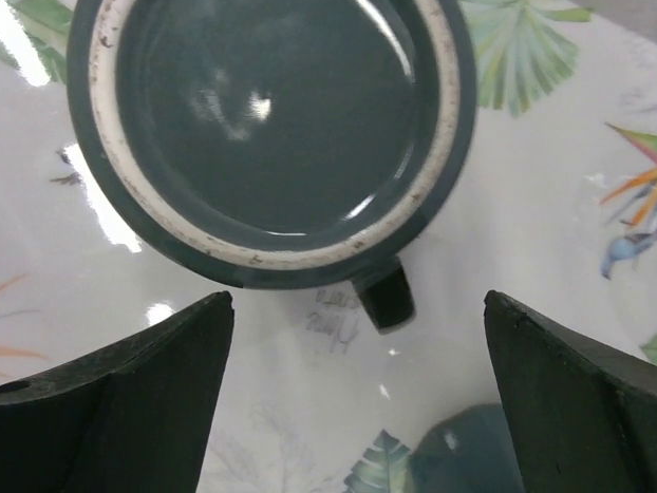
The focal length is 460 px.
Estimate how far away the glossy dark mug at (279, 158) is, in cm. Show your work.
Physical size ~ 7.6 cm
Opposite edges: (86, 158), (465, 158)
Size in pixels = 465 - 86 = 379 px
Distance from the camera = focal length * physical size / size in pixels = 460 * 7.6 / 379 = 9.2 cm
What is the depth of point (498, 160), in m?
0.190
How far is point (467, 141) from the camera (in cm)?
9.8
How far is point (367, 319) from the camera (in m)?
0.197
